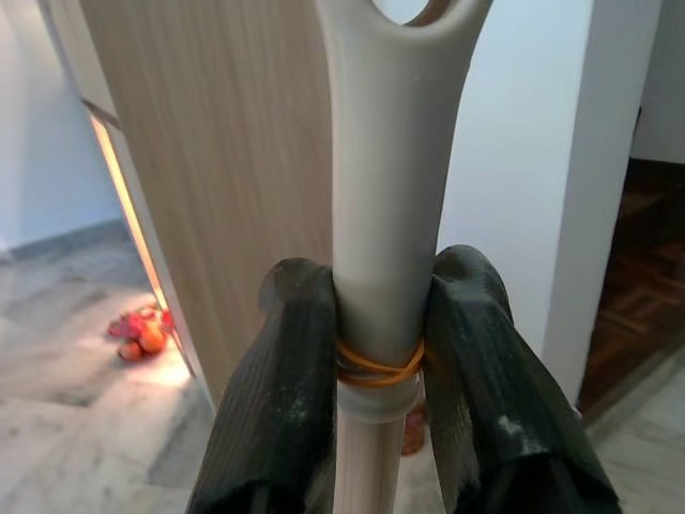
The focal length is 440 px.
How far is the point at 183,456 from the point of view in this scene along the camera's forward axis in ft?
3.752

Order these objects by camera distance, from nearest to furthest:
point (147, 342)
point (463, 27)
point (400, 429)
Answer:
point (463, 27) < point (400, 429) < point (147, 342)

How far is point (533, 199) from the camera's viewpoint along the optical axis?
63.5 centimetres

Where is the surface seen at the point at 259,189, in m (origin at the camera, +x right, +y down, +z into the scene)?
(-0.166, -0.123, 0.840)

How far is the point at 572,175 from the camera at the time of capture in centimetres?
58.2

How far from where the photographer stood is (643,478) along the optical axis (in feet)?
3.031

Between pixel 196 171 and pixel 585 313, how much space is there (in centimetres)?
73.6

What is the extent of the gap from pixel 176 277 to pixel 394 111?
830mm

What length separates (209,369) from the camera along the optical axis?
94.0 cm

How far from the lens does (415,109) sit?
0.065 m

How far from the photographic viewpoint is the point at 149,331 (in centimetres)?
154.2

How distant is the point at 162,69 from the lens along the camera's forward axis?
679 millimetres

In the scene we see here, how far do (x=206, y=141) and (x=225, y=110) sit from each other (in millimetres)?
63

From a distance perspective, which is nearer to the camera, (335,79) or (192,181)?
(335,79)

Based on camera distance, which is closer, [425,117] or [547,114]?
[425,117]

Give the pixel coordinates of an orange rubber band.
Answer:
(377,367)

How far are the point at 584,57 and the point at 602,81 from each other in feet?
0.172

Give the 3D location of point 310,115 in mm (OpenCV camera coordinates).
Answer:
(-67, -262, 833)
